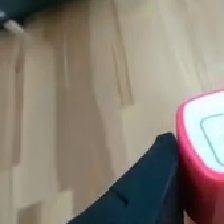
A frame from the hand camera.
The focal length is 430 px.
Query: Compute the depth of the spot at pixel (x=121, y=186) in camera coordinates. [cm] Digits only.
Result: 8
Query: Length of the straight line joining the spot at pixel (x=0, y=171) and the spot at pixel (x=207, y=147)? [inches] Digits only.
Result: 12
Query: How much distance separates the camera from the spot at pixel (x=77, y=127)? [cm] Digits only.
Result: 35
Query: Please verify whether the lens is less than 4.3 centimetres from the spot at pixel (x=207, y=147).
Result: no
